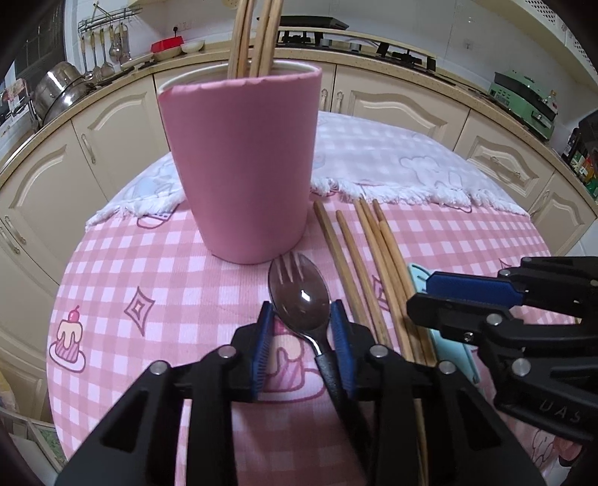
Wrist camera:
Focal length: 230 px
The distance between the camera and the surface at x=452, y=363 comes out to 6 cm.
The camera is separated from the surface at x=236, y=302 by 13 cm.
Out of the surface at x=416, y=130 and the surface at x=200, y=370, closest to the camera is the surface at x=200, y=370.
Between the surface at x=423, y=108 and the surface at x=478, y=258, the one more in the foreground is the surface at x=478, y=258.
